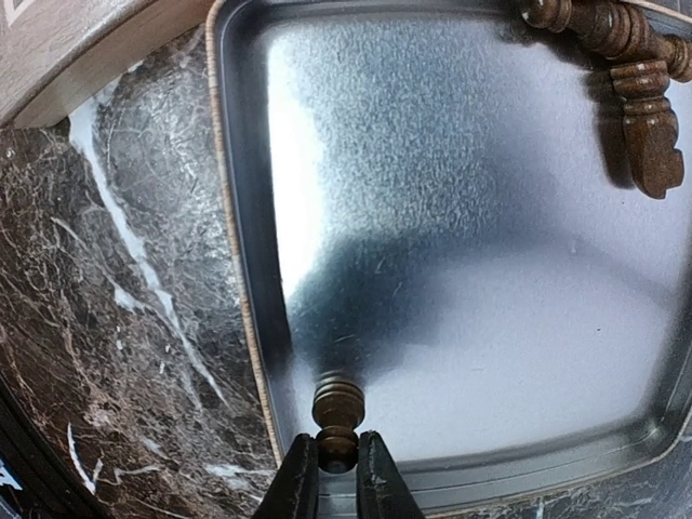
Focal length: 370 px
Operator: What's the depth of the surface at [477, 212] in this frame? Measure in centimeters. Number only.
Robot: 9.1
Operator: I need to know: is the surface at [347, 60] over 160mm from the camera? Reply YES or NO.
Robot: NO
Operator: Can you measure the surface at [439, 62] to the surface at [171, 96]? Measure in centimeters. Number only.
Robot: 6.9
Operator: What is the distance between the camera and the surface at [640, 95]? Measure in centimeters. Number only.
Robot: 6.6
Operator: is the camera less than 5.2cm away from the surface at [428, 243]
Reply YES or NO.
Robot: NO
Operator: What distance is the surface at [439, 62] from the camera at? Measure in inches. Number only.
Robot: 3.1
